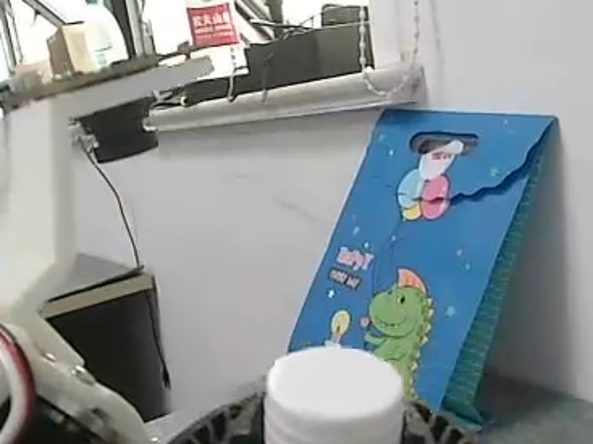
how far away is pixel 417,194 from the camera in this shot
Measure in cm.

It's 64.0 cm away.

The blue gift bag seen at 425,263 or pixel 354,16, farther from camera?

It's pixel 354,16.

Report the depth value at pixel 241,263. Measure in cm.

I'd estimate 106.0 cm.

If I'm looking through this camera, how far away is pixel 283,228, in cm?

94.6 cm.

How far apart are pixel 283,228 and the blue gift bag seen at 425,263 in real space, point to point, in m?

I get 0.382 m.

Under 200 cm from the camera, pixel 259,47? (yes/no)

yes

